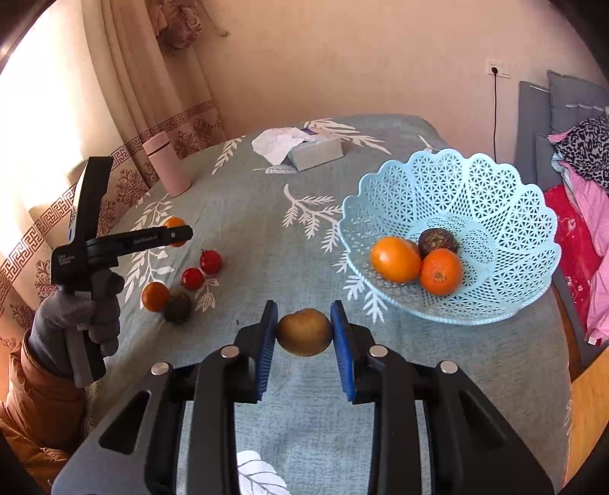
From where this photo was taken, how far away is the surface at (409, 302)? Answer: 154 millimetres
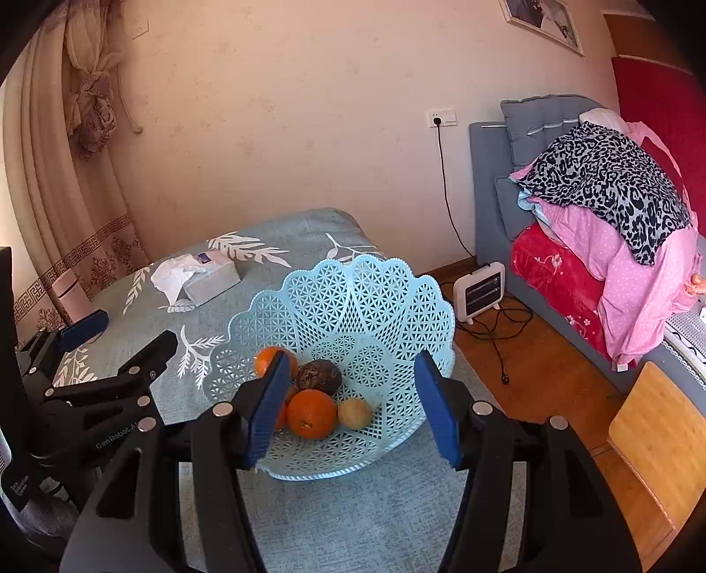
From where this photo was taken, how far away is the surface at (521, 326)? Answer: 1124 millimetres
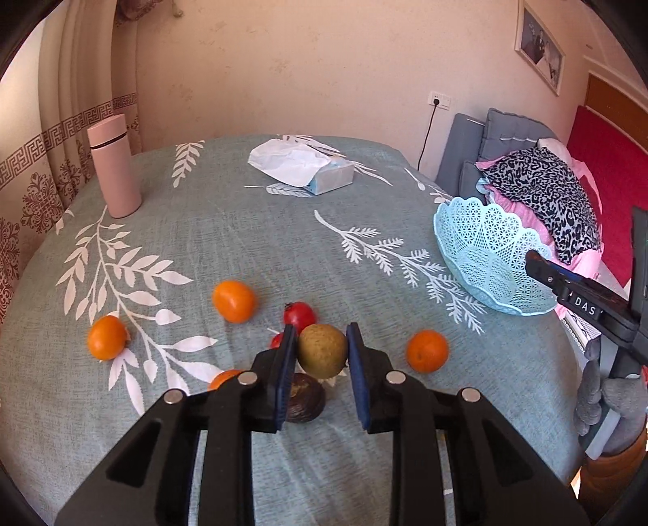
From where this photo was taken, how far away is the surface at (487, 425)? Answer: 47 millimetres
